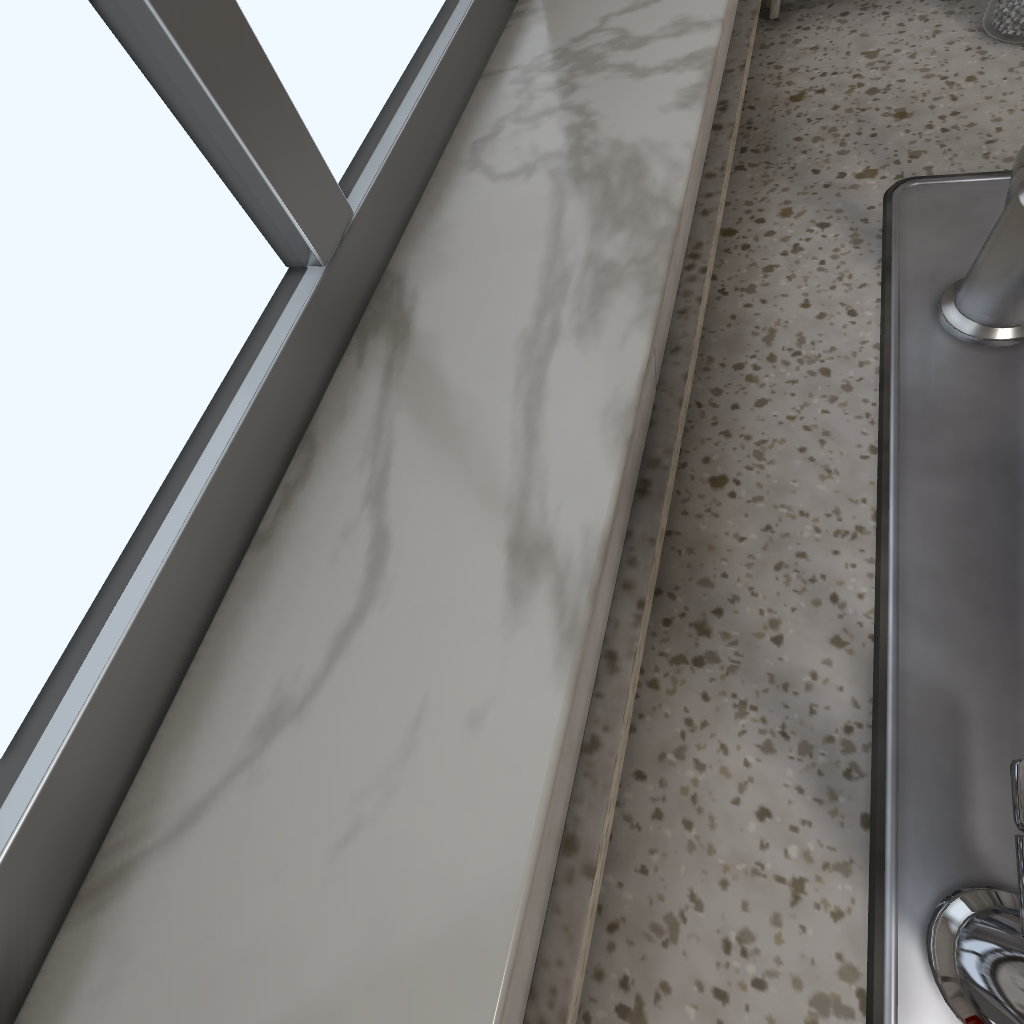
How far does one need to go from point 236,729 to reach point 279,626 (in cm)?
3.9

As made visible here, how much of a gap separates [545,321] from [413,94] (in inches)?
7.55

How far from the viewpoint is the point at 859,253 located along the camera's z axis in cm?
36.7

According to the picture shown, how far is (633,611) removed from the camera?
0.26m

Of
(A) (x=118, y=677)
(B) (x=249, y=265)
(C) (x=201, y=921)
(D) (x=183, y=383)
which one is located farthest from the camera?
(B) (x=249, y=265)

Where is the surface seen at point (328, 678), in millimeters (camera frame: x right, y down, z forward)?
(-68, 62, 201)

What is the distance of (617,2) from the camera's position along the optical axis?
366 millimetres

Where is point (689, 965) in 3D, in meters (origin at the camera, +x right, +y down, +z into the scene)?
(0.075, 0.192, 0.228)

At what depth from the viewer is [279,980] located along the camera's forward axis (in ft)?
0.53

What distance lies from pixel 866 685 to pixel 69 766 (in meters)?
0.33

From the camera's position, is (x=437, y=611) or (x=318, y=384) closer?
(x=437, y=611)

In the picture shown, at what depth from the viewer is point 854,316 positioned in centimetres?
34.6

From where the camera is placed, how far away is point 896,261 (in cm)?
35.2

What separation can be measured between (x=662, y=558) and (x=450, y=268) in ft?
0.65

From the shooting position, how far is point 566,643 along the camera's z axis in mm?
184

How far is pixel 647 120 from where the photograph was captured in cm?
30.0

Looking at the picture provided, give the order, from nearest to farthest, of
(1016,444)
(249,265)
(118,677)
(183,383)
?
(118,677) < (183,383) < (249,265) < (1016,444)

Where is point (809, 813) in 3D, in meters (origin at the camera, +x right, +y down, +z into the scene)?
(0.132, 0.134, 0.240)

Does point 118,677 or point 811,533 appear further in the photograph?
point 811,533

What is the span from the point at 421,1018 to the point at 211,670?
5.46 inches

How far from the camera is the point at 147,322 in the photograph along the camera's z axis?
8.44 inches

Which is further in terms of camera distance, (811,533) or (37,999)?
(811,533)

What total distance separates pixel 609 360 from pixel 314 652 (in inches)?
6.67
